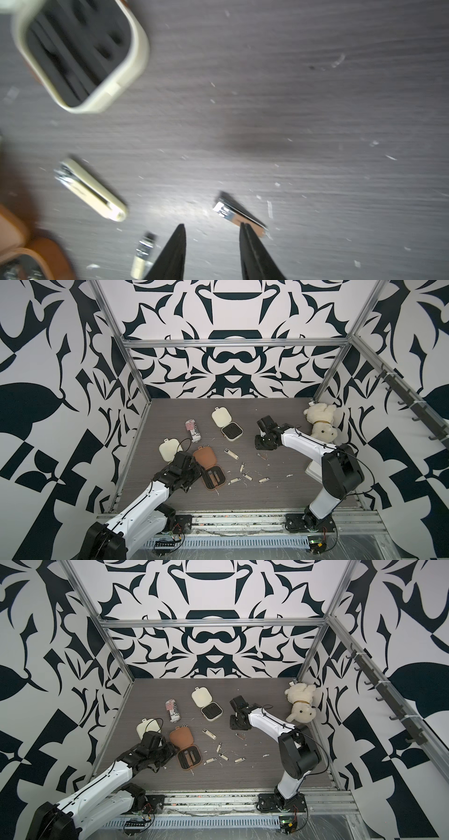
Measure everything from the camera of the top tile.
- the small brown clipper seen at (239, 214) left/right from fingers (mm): right by 20
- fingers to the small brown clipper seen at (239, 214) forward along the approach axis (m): 0.050
